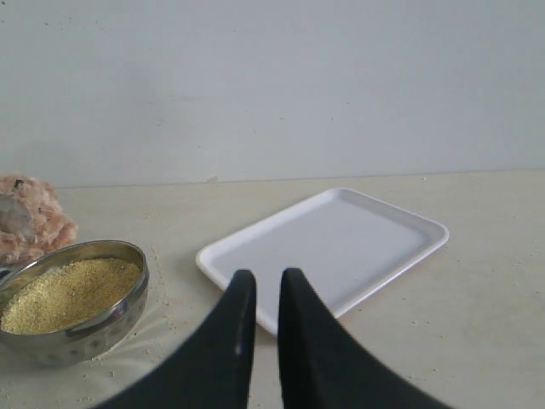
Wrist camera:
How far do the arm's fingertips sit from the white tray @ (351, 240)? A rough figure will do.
41 cm
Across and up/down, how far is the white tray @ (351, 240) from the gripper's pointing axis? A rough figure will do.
right 10 cm, down 17 cm
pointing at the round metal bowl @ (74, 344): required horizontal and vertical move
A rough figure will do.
left 16 cm, down 17 cm
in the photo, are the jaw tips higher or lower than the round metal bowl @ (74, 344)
higher
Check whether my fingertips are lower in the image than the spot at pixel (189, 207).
yes
